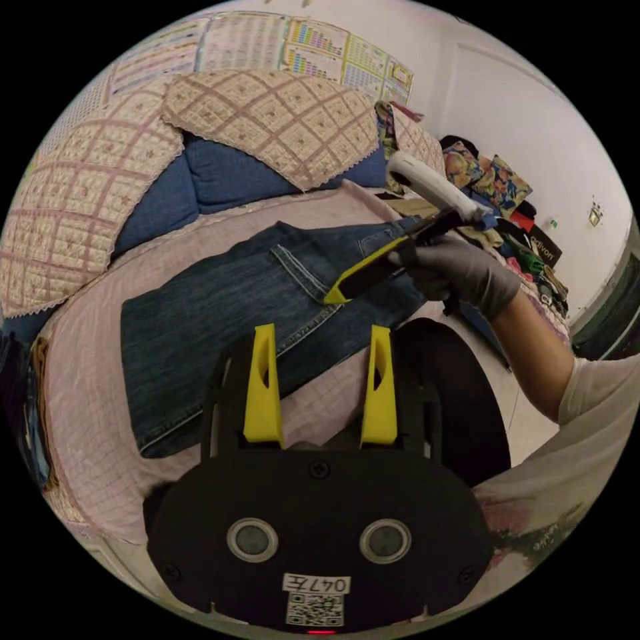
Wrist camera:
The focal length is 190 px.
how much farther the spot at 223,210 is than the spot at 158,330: 513 mm
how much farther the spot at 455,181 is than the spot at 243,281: 1223 mm
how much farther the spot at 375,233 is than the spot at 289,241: 129 mm
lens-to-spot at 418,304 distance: 580 mm
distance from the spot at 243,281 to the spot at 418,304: 586 mm
